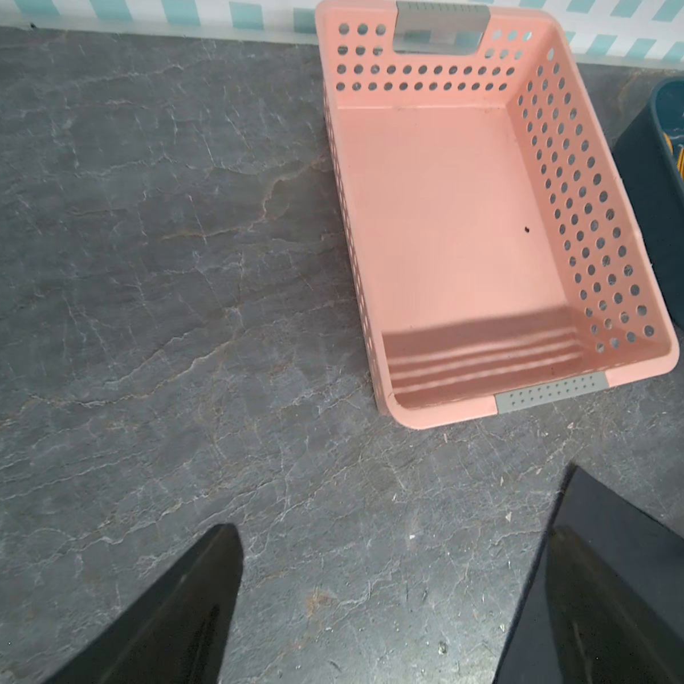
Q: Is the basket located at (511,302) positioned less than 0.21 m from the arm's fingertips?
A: nope
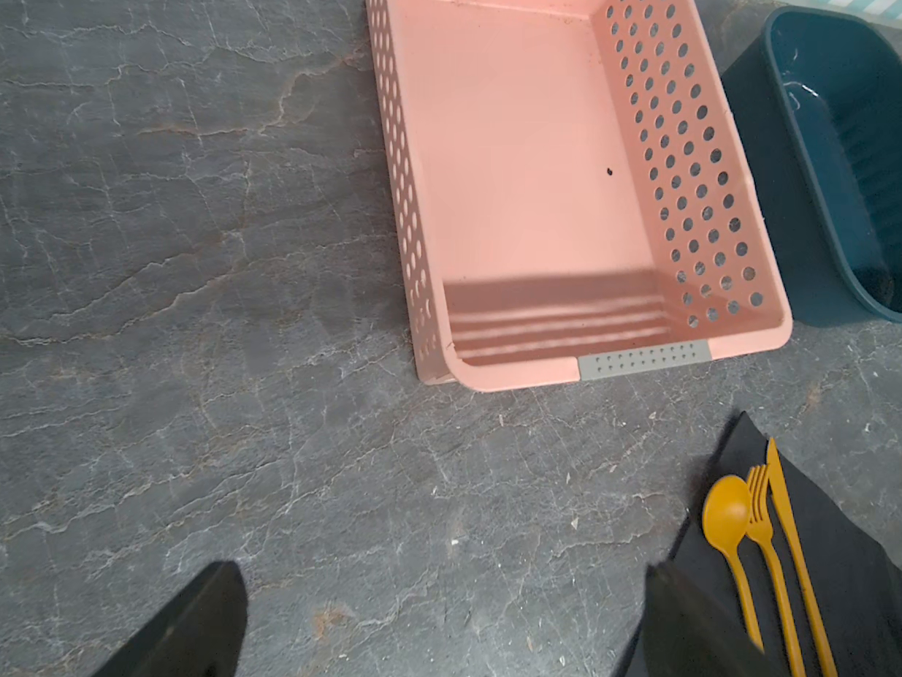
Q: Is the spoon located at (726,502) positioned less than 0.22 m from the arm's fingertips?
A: nope
